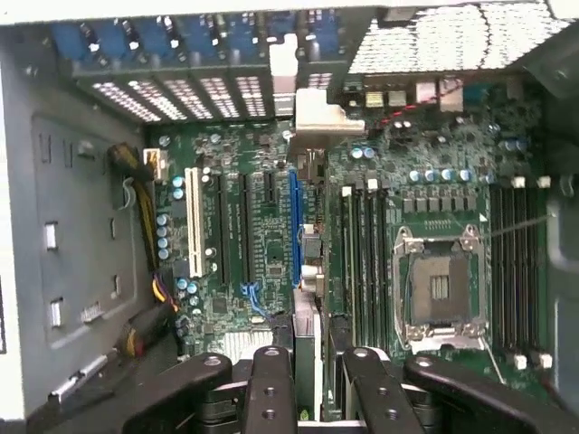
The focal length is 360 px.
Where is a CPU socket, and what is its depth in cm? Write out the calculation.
Position in the image: (439, 287)
Opposite edges: (437, 237), (442, 345)
Apparent size = √((442 − 437)² + (345 − 237)²) = 108 px
Real size ≈ 8.7 cm
Depth = focal length × real size / apparent size = 360 × 8.7 / 108 = 29.0 cm
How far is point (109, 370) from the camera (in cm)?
20.9
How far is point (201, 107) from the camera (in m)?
0.249
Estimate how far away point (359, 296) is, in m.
0.293
